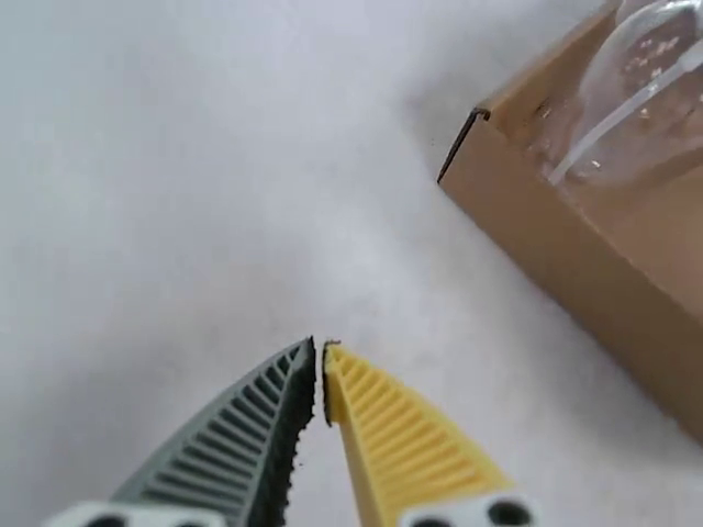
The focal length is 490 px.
| more distant: pixel <339, 392> or pixel <648, 213> | pixel <648, 213> |
| lens-to-pixel <444, 125> distance | 21.5 cm |
| Distance (pixel <648, 213>, pixel <380, 70>) | 13.1 cm |
